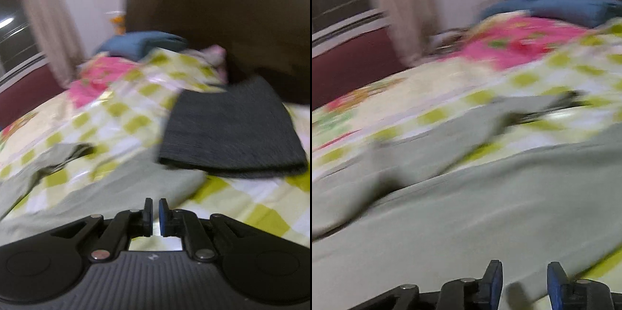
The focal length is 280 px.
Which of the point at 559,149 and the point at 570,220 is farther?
the point at 559,149

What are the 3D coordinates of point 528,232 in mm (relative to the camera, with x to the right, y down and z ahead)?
(49, 63, 213)

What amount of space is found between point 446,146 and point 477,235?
19.8cm

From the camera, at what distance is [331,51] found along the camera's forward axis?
1.870 meters

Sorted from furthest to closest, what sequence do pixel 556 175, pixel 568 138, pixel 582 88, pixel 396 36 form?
1. pixel 396 36
2. pixel 582 88
3. pixel 568 138
4. pixel 556 175

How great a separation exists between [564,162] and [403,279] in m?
0.198

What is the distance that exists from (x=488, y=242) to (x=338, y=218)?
0.627ft

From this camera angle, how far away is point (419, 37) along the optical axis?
2.009m

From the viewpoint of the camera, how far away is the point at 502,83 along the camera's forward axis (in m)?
0.639

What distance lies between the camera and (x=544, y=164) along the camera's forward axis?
0.288 metres

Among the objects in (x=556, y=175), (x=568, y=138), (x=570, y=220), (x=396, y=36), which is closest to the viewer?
(x=570, y=220)

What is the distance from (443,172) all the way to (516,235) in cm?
15.6

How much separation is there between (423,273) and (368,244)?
0.080 metres

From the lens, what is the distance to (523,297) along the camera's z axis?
0.541ft

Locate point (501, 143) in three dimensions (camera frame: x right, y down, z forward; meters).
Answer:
(0.046, -0.017, 0.380)

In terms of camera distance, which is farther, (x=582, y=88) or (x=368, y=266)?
(x=582, y=88)

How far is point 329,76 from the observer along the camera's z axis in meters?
1.887

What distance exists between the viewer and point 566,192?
244mm

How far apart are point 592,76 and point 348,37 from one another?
203.9cm

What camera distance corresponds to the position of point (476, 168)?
0.313 m

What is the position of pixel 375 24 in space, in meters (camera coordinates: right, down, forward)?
(-0.766, -1.059, 1.955)

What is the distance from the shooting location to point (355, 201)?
31.4 cm

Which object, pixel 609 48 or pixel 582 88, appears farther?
pixel 609 48
